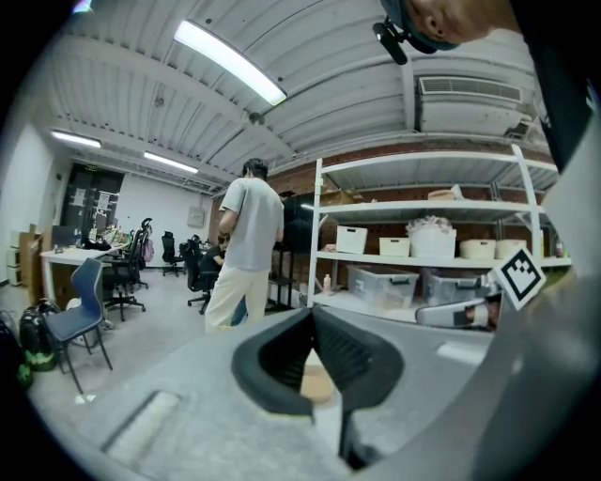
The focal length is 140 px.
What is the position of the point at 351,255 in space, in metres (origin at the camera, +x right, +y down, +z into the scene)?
(0.352, 0.128, 1.099)

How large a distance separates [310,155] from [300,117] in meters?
0.576

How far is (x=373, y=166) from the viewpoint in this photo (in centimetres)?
114.7

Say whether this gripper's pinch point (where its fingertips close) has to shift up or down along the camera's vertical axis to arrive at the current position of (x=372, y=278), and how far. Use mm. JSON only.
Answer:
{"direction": "down", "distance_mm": 231}

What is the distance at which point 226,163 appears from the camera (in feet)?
9.255

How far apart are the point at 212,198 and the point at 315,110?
4243mm

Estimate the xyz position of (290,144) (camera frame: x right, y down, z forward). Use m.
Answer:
(-0.295, -1.673, 2.233)

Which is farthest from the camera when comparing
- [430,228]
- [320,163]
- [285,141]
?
[285,141]

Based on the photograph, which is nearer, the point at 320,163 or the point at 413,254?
the point at 413,254

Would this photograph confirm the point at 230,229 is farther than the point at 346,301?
No

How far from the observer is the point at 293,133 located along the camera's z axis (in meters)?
1.978

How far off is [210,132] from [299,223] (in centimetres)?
223.4

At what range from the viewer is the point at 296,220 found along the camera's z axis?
5.531 feet

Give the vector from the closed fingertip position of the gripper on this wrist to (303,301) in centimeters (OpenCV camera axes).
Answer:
(-5.1, 71.2, 155.6)

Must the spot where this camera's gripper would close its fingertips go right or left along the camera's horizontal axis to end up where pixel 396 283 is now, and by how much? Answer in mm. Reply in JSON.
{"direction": "right", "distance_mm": 614}

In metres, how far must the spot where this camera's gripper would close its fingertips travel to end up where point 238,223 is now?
0.889

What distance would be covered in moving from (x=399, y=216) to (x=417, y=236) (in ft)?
1.115

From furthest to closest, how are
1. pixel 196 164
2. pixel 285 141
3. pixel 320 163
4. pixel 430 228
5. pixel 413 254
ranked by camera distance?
pixel 196 164, pixel 285 141, pixel 320 163, pixel 413 254, pixel 430 228

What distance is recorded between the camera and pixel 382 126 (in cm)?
158.2

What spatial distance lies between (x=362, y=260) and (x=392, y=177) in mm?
952

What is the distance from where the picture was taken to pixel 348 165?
1.188 m

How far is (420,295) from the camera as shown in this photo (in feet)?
3.871

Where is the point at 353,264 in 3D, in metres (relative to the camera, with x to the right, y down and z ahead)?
(0.561, 0.311, 1.670)

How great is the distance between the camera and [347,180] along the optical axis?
1485 millimetres

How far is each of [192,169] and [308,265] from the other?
119.11 inches

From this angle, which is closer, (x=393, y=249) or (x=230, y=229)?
(x=230, y=229)

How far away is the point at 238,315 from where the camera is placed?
1.365 meters
